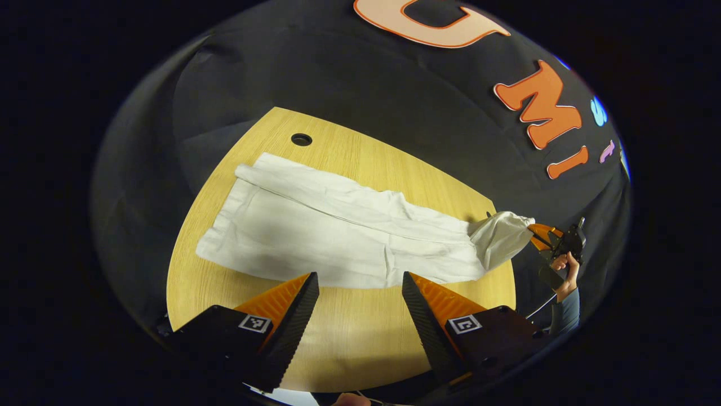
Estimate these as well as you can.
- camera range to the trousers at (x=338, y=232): 327mm
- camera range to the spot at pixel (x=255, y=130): 385mm
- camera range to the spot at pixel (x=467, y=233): 538mm
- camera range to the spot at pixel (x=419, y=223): 442mm
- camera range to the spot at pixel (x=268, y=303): 87mm
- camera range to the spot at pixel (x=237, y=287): 192mm
